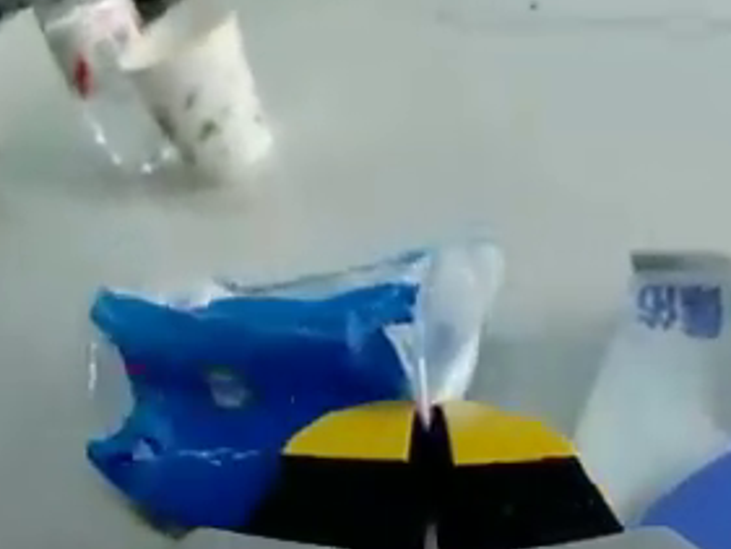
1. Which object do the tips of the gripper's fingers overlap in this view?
The fingertips overlap the blue package with clear plastic wrapping.
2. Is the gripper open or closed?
Closed or nearly closed.
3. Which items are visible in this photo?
A paper cup, a clear container with a red mark, a plastic-wrapped package, a pale object with printed characters and the gripper are visible on a pale surface.
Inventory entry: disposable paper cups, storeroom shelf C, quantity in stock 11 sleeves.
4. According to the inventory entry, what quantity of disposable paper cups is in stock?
The entry records 11 sleeves of disposable paper cups in stock.
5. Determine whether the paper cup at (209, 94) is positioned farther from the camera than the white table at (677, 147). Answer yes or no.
Yes
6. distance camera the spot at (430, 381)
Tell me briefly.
Estimated at 11.3 cm.
